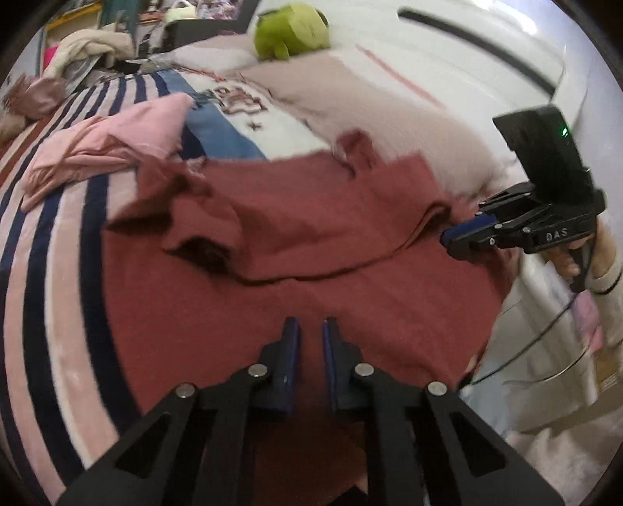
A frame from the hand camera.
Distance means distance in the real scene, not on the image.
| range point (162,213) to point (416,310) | 17.6 cm |
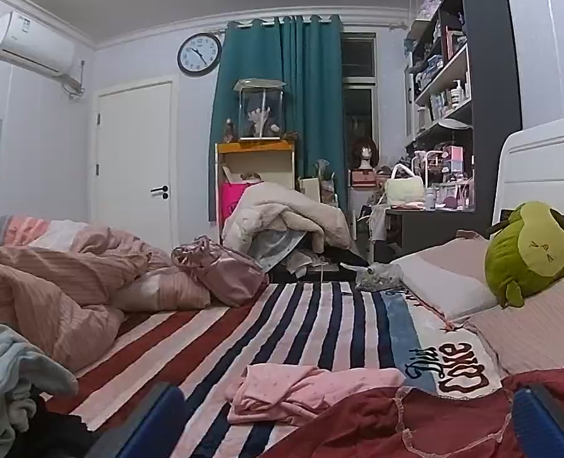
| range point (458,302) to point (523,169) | 69.3 cm |
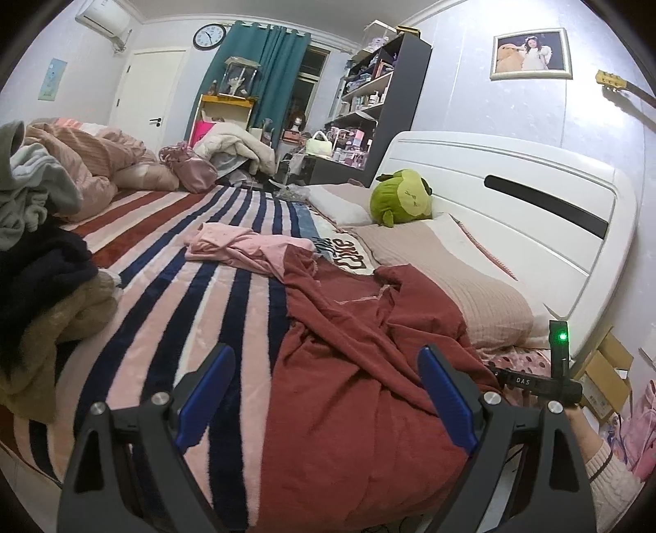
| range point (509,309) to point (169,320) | 59.4 cm |
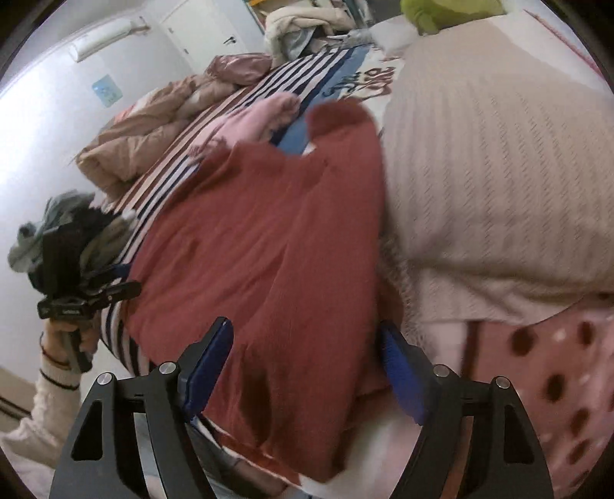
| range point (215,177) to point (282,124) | 18.6 cm |
